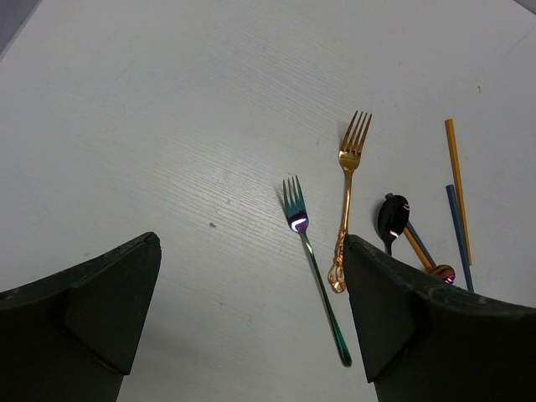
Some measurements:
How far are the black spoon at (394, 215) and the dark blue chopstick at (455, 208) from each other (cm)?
10.0

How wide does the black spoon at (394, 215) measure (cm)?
3.0

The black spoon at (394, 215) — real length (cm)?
5.4

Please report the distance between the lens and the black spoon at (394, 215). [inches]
14.4

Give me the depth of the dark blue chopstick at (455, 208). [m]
0.404

